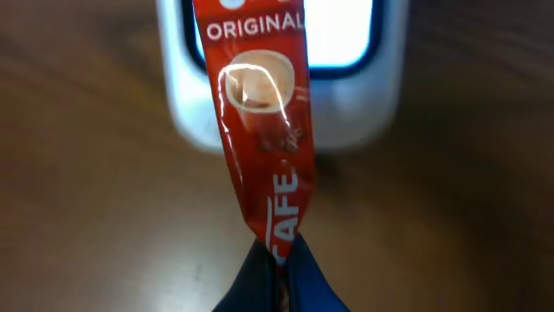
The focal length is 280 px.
Could you estimate how far point column 253, row 259 is from the camera? No need to be exact.
0.08 m
From the camera, how far is point column 353, row 154? No need to be exact.
0.17 m
What distance is point column 135, row 152 from the camera at? No need to be exact.
0.17 m
